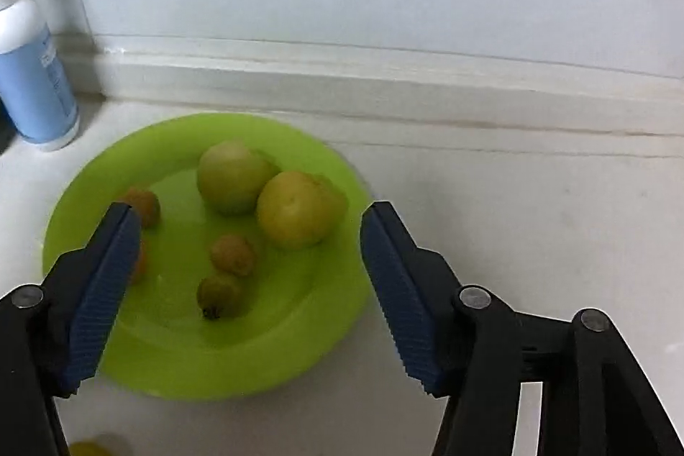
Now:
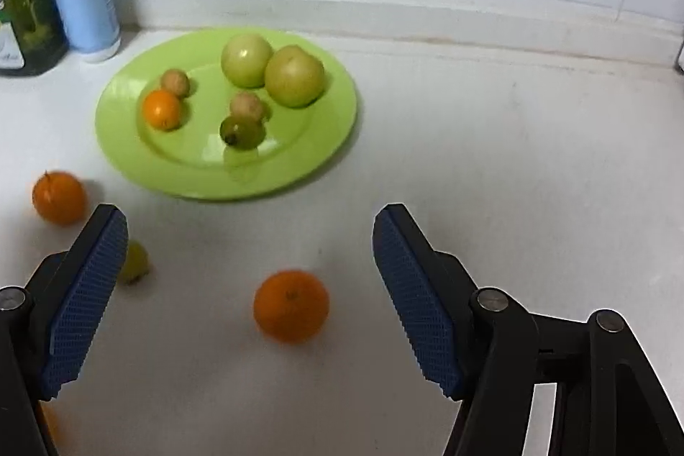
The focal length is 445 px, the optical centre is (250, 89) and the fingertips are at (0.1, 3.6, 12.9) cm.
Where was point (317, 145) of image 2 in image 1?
[325, 312]
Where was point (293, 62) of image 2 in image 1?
[294, 204]
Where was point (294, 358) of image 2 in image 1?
out of view
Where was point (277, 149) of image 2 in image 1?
[274, 318]
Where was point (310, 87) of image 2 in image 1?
[317, 233]
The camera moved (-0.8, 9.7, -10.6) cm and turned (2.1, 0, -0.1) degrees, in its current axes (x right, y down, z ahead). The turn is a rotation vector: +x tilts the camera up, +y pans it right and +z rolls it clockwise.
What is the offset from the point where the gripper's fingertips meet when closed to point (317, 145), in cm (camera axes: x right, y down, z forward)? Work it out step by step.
Same point in image 1: (325, 312)
Lens distortion: too large to triangulate
Estimated depth ≈ 32.7 cm
Right of the camera = (x - centre x) · depth / focal length = (317 - 250) · 32.7 / 445 = 4.9 cm
Down from the camera = (y - centre y) · depth / focal length = (145 - 89) · 32.7 / 445 = 4.1 cm
Offset = (right, down, depth) - fingertips = (4.9, 4.1, 32.7) - (0.1, 3.6, 12.9) = (4.8, 0.5, 19.8) cm
Would closing now pinch that exact spot? no
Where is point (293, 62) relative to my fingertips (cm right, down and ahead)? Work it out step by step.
Same point in image 1: (294, 204)
Lens distortion: small
Corrected for the turn = (294, 204) rotated by (-2.1, 0, 0.1) degrees = (294, 222)
Shift in y = 222 - 62 = 160 px
Pixels from centre = 222 - 89 = 133 px
Depth = (focal length · move down - pixels from centre · move ahead) / shift = (445 · 9.7 - 133 · (-10.6)) / 160 = (4316.5 - (-1409.8)) / 160 = 5726.3 / 160 = 35.8 cm
Right of the camera = (x - centre x) · depth / focal length = (293 - 250) · 35.8 / 445 = 3.5 cm
Down from the camera = (y - centre y) · depth / focal length = (62 - 89) · 35.8 / 445 = -2.2 cm
Offset = (right, down, depth) - fingertips = (3.5, -2.2, 35.8) - (0.1, 3.6, 12.9) = (3.4, -5.8, 22.9) cm
Would closing now pinch that exact spot? no
